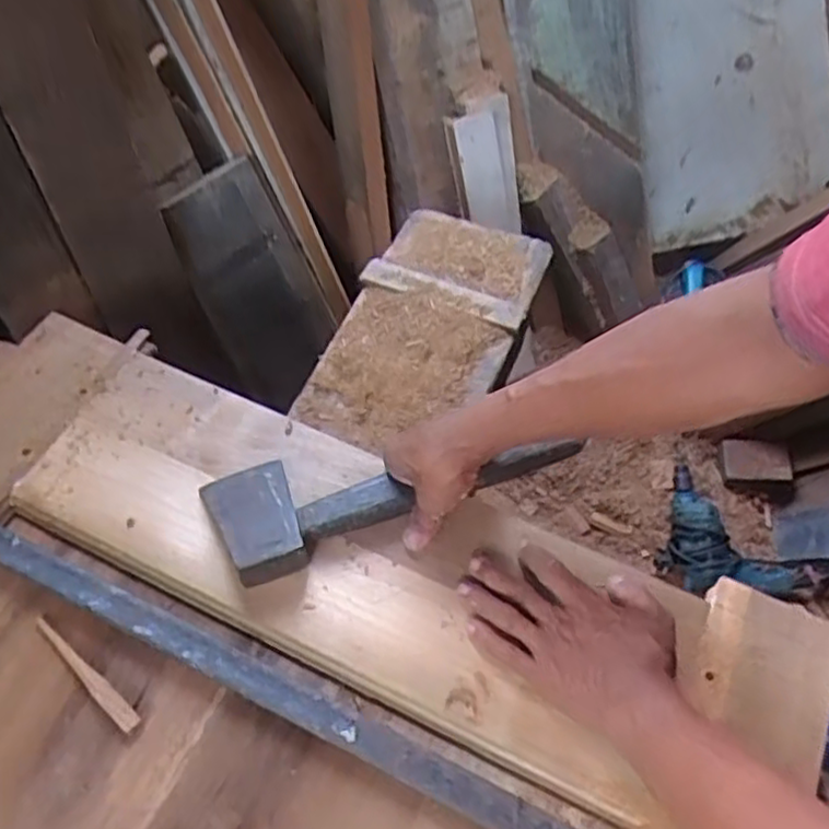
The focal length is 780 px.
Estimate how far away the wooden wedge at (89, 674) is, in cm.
61.0
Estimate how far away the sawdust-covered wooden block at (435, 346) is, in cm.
89.5
